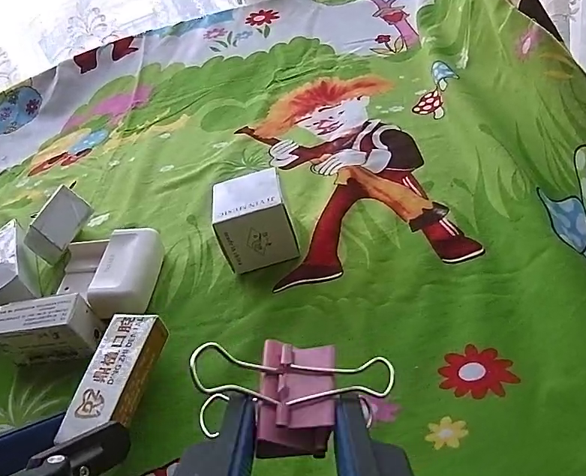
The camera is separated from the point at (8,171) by 52.0 centimetres.
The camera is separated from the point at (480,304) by 21.5 centimetres.
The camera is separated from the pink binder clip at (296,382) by 12.1 centimetres.
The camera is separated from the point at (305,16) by 52.7 centimetres.
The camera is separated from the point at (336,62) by 45.7 centimetres.
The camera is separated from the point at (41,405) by 23.2 centimetres.
